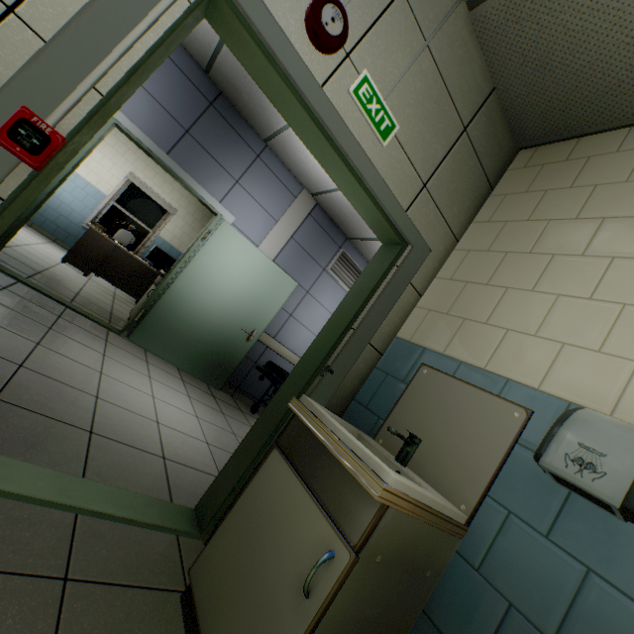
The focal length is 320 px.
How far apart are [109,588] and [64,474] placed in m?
0.58

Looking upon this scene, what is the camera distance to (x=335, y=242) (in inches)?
215

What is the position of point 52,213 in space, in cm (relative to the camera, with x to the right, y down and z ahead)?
(-608, -238, 730)

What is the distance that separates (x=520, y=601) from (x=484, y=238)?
73.0 inches

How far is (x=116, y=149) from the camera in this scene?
25.0 ft

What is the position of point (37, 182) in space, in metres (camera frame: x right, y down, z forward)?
(-0.99, -0.48, 1.12)

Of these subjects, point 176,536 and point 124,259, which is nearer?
point 176,536

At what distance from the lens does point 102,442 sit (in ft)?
6.35

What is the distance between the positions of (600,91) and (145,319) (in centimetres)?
468

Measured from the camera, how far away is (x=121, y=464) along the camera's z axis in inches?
73.5

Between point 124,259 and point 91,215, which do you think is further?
point 91,215

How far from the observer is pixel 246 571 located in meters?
1.16

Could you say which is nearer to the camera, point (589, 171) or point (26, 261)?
point (589, 171)

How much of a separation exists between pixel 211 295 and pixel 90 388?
222cm

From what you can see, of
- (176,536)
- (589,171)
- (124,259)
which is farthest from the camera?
(124,259)

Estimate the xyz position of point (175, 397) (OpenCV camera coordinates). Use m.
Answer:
(-1.52, 0.87, 3.42)

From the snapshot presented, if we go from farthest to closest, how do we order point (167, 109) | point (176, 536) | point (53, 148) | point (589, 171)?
point (167, 109) > point (589, 171) > point (176, 536) > point (53, 148)

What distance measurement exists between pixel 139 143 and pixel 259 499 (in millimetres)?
4199

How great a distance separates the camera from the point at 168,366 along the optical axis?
170 inches

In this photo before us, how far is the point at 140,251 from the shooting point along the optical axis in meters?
8.31

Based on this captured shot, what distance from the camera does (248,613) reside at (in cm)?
106

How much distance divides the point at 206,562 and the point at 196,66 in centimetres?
496

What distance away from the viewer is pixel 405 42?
1686mm
